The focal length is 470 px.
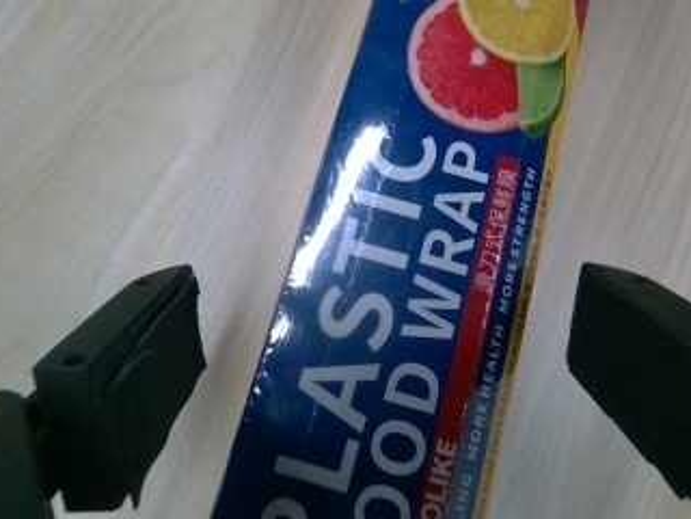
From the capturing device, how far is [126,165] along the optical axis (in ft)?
0.46

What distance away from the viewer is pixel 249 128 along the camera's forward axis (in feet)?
0.48

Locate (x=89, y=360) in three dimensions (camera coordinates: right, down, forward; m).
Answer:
(-0.034, 0.013, 0.062)

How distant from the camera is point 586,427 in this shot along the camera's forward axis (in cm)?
15.1

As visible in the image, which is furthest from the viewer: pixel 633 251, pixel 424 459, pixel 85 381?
pixel 633 251

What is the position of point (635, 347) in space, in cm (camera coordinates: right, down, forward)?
(4.8, 1.4, 7.7)

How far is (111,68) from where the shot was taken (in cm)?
14.4

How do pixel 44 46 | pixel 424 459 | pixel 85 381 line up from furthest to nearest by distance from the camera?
1. pixel 44 46
2. pixel 424 459
3. pixel 85 381

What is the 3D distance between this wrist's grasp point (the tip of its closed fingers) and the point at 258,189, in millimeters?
56

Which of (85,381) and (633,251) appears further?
(633,251)

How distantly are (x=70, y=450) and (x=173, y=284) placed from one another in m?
0.03

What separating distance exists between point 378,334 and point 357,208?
0.03 metres

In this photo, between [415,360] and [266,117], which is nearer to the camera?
[415,360]

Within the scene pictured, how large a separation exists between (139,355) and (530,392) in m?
0.12

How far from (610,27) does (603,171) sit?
0.06m

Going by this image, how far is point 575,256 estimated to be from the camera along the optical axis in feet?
0.52

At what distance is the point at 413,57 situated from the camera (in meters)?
0.10

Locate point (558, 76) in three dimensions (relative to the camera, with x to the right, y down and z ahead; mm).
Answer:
(47, -40, 103)

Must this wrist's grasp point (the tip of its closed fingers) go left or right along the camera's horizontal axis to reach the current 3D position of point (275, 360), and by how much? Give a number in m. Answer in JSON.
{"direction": "left", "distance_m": 0.021}

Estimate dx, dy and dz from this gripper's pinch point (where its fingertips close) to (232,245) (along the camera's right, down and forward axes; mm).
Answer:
(-42, -12, 28)

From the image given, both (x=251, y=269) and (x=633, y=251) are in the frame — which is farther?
(x=633, y=251)

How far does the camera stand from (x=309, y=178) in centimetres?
14.9

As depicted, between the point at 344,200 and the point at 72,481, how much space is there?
6.4 centimetres

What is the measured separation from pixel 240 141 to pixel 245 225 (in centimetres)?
2.7

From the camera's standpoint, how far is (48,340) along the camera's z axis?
0.13 metres

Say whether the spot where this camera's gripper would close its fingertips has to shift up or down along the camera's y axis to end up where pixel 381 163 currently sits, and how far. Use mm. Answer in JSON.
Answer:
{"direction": "up", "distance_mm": 27}

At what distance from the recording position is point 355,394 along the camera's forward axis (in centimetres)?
8.6
